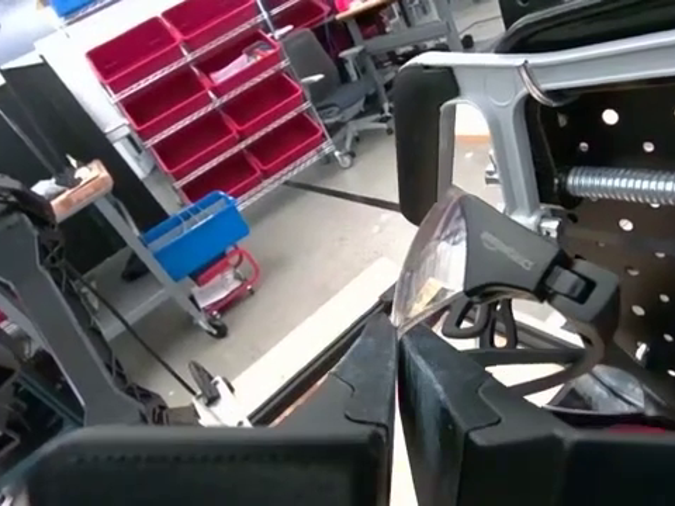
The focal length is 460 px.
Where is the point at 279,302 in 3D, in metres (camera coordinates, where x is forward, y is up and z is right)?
(2.405, -0.262, -0.305)

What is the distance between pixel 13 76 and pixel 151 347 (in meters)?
2.265

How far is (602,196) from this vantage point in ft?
0.563

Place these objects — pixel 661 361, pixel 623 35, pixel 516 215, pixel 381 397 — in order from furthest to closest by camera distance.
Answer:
1. pixel 661 361
2. pixel 516 215
3. pixel 623 35
4. pixel 381 397

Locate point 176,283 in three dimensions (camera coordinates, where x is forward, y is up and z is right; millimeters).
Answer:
(2415, -159, -845)

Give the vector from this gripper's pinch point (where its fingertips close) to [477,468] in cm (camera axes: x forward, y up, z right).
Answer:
(-5.3, -0.8, 0.3)

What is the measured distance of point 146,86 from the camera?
3.104 meters

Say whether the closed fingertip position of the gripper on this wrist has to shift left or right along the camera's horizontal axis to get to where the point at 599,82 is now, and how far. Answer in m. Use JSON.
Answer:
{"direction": "right", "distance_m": 0.064}

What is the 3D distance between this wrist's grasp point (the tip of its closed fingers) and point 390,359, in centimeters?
2.9

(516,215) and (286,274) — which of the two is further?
(286,274)

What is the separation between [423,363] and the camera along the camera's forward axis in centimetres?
7.8

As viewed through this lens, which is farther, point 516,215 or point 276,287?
point 276,287

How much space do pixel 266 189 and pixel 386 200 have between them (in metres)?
1.138

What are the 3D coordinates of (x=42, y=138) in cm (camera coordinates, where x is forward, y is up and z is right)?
(335.6, 83.5, -214.3)

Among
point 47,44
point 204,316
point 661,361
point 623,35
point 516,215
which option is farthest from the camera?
point 47,44

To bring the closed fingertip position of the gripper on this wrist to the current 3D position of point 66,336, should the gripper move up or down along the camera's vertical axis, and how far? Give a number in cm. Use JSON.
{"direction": "down", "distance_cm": 6.6}

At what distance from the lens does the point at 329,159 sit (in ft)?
12.755

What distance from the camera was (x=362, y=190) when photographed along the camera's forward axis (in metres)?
3.122

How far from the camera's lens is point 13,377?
21.2cm

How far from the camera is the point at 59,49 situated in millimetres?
3383

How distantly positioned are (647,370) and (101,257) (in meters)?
3.660

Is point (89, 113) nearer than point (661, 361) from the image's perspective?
No

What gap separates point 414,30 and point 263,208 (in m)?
1.766

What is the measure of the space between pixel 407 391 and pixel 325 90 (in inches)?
151.38

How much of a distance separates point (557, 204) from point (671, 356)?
104 millimetres

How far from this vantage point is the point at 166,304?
9.913 ft

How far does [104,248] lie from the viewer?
3.360 metres
